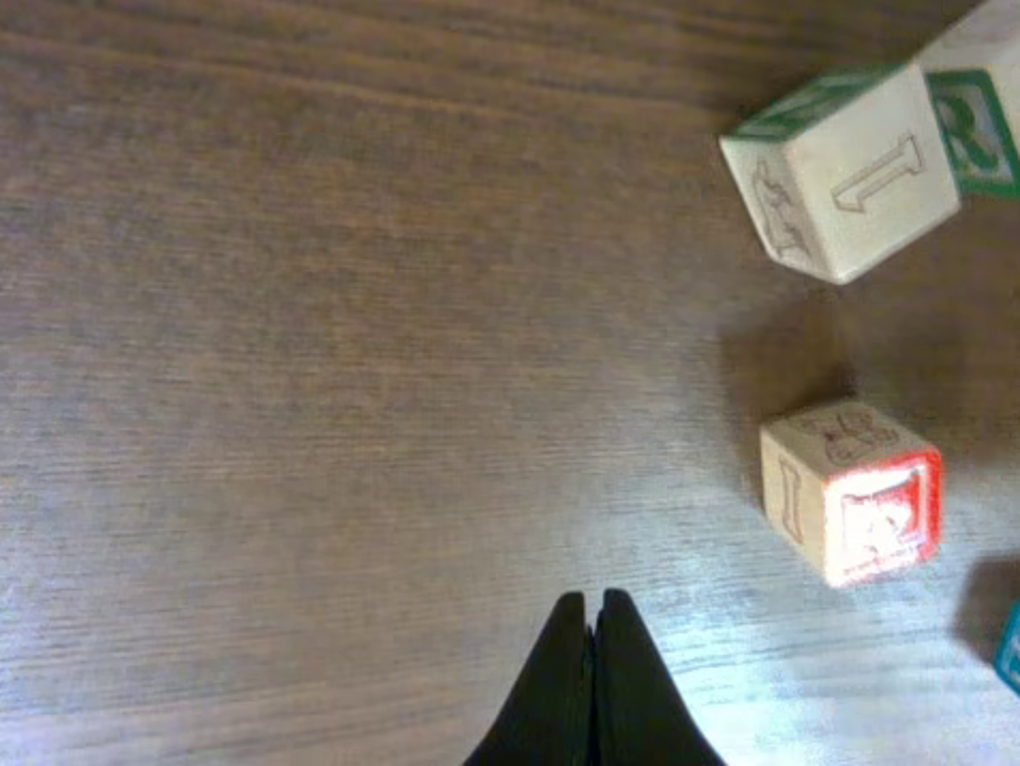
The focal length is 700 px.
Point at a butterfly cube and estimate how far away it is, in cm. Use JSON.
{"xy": [852, 469], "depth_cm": 15.2}
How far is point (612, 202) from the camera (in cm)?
14.9
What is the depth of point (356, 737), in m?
0.179
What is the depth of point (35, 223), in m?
0.123
